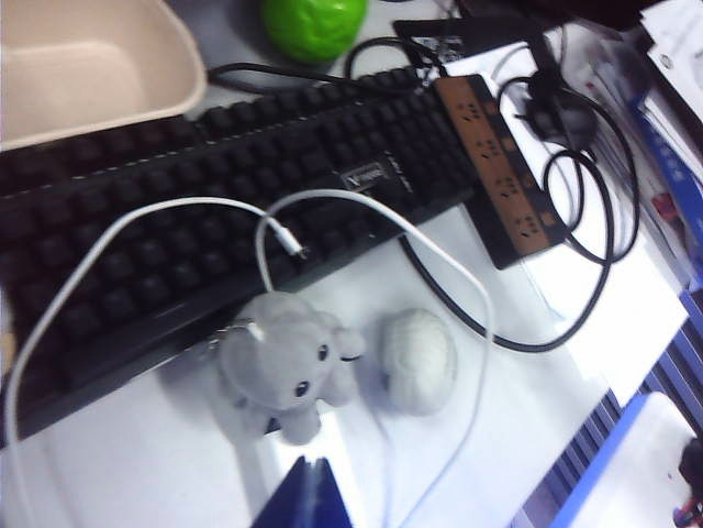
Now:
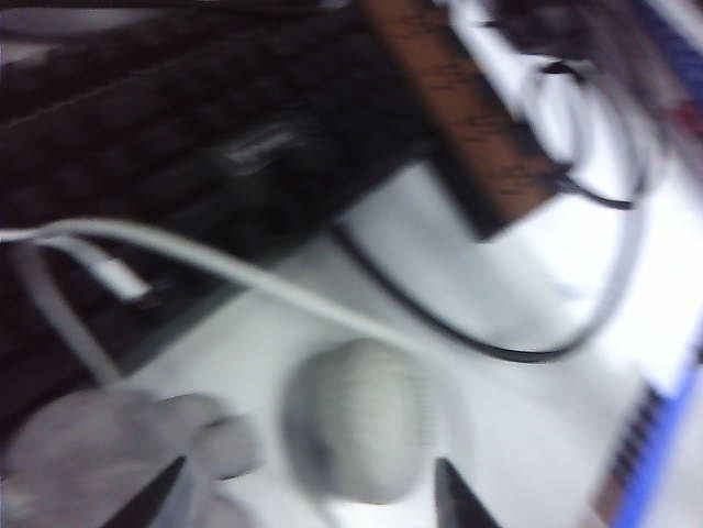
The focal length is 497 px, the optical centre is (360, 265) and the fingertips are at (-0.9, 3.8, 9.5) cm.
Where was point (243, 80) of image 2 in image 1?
[363, 132]
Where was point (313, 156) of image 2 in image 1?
[396, 188]
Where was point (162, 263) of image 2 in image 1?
[308, 237]
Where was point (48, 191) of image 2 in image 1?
[255, 181]
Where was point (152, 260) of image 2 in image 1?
[304, 233]
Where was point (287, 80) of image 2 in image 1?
[389, 136]
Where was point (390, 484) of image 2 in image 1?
[433, 397]
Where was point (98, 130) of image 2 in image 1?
[281, 148]
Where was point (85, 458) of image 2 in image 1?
[292, 316]
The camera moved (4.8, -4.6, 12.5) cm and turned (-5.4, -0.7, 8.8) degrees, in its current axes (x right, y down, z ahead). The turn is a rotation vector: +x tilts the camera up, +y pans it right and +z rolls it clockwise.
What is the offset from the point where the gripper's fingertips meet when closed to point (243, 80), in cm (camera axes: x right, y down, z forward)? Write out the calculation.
Same point in image 1: (363, 132)
Lens distortion: small
Corrected for the turn = (363, 132) rotated by (5.4, 0.7, -8.8) degrees = (345, 81)
Parallax in x = 345 - 243 = 102 px
Pixels from centre = 345 - 360 = -15 px
Depth = (focal length * move right - pixels from centre * move ahead) / parallax = (497 * 4.8 - (-15) * 12.5) / 102 = (2385.6 - (-187.5)) / 102 = 2573.1 / 102 = 25.2 cm
Right of the camera = (x - centre x) * depth / focal length = (243 - 360) * 25.2 / 497 = -5.9 cm
Down from the camera = (y - centre y) * depth / focal length = (80 - 265) * 25.2 / 497 = -9.4 cm
From the fingertips = (right, down, depth) - fingertips = (-5.9, -9.4, 25.2) - (-0.9, 3.8, 9.5) = (-5.0, -13.2, 15.7) cm
Would the fingertips close on that exact spot? no
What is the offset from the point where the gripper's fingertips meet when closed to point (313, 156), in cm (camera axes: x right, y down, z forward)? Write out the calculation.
Same point in image 1: (396, 188)
Lens distortion: small
Corrected for the turn = (396, 188) rotated by (5.4, 0.7, -8.8) degrees = (387, 134)
Parallax in x = 387 - 313 = 74 px
Pixels from centre = 387 - 360 = 27 px
Depth = (focal length * move right - pixels from centre * move ahead) / parallax = (497 * 4.8 - 27 * 12.5) / 74 = (2385.6 - 337.5) / 74 = 2048.1 / 74 = 27.7 cm
Right of the camera = (x - centre x) * depth / focal length = (313 - 360) * 27.7 / 497 = -2.6 cm
Down from the camera = (y - centre y) * depth / focal length = (156 - 265) * 27.7 / 497 = -6.1 cm
From the fingertips = (right, down, depth) - fingertips = (-2.6, -6.1, 27.7) - (-0.9, 3.8, 9.5) = (-1.7, -9.9, 18.2) cm
Would the fingertips close on that exact spot? no
